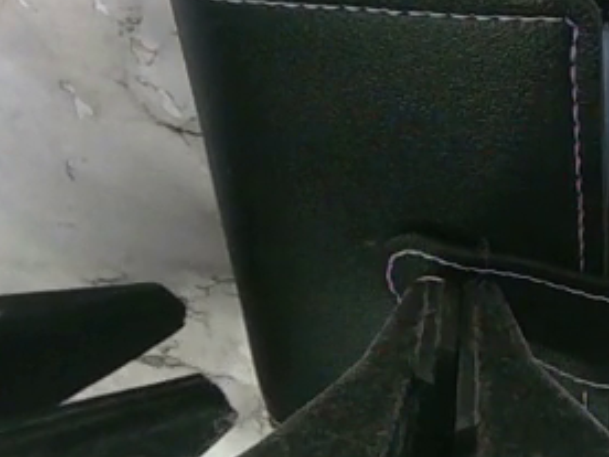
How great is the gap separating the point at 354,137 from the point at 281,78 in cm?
1.4

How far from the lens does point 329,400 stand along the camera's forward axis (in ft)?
0.32

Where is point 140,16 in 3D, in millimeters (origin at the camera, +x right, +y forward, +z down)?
(-28, 177, -38)

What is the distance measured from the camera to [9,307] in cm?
17.3

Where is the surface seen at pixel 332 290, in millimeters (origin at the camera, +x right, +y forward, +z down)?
(5, 169, 11)

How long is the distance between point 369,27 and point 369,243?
39mm

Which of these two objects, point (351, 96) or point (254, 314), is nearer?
point (351, 96)

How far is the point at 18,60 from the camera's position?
0.20 m

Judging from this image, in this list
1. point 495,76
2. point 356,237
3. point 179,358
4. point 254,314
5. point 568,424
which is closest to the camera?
point 568,424

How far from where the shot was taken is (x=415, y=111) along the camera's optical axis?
13.9cm

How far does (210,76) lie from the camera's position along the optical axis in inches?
6.01

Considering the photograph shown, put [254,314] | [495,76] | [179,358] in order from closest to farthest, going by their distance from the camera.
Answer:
1. [495,76]
2. [254,314]
3. [179,358]

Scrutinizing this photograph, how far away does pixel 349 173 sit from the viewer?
0.15 meters

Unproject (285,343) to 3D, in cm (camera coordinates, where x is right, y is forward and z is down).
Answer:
(-0.3, 18.4, 2.1)

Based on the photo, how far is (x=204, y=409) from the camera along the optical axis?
17.2 centimetres

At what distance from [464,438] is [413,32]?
66 mm

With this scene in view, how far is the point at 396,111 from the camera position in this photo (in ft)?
0.46

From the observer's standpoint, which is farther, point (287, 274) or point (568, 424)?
point (287, 274)

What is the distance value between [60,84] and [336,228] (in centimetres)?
7.1

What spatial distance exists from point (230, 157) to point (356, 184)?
0.87 inches

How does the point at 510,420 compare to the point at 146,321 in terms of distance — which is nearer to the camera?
the point at 510,420

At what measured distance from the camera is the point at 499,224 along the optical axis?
5.64 inches

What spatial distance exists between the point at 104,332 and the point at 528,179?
8.7 cm
